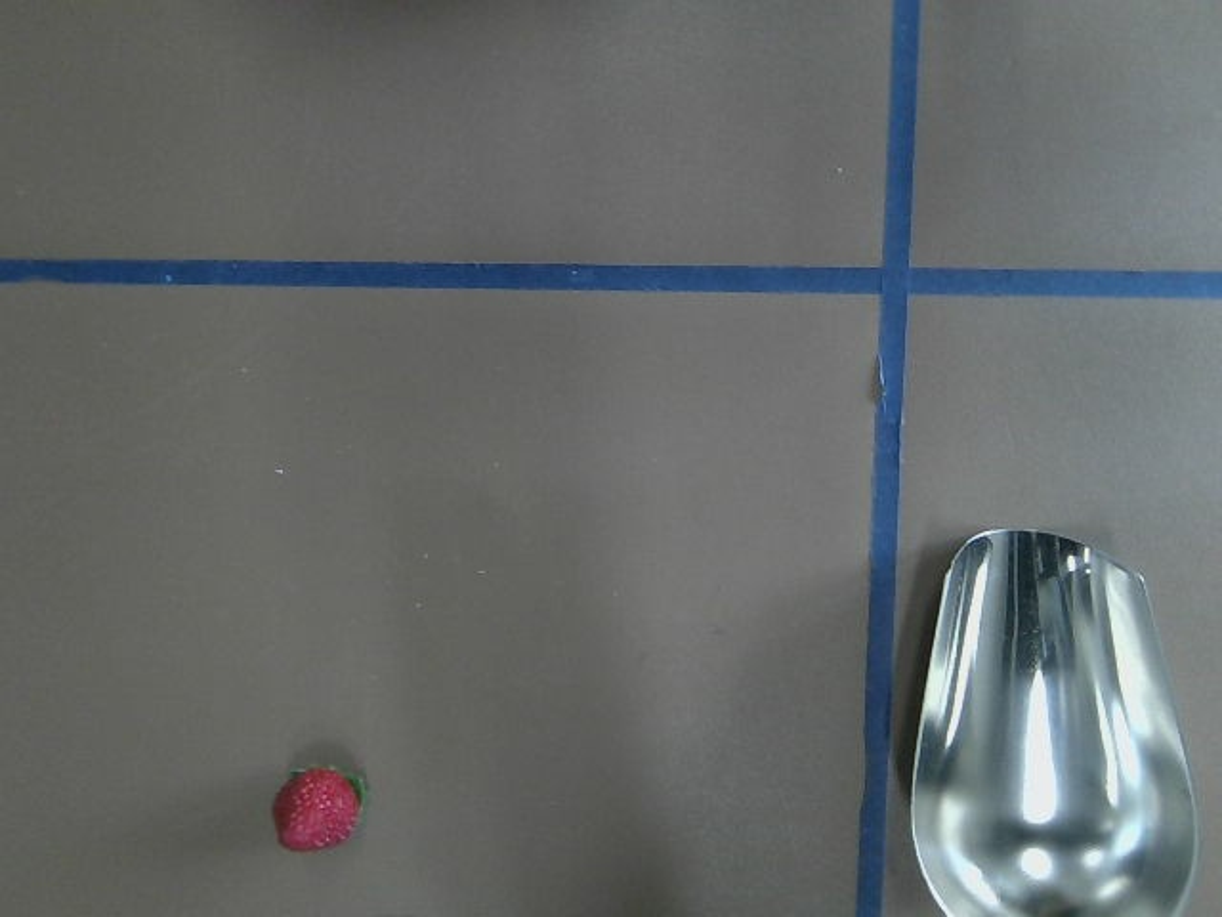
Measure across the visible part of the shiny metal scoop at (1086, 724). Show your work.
Actual size ~ 9.4 cm
Endpoints: (921, 724), (1177, 724)
Apparent size = 1177 - 921 = 256 px
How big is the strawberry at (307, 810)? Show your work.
Actual size ~ 3.2 cm
Endpoints: (273, 810), (359, 810)
Apparent size = 359 - 273 = 86 px
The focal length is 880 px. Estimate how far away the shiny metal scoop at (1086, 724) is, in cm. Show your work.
Depth = focal length * actual size / apparent size = 880 * 9.4 / 256 = 32.3 cm
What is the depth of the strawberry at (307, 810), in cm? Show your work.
Depth = focal length * actual size / apparent size = 880 * 3.2 / 86 = 32.7 cm
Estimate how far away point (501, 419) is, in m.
0.348
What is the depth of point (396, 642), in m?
0.356
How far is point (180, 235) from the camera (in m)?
0.353
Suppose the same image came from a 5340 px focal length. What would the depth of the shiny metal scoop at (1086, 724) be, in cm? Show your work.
Depth = focal length * actual size / apparent size = 5340 * 9.4 / 256 = 196.1 cm
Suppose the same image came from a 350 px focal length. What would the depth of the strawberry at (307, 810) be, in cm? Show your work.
Depth = focal length * actual size / apparent size = 350 * 3.2 / 86 = 13.0 cm
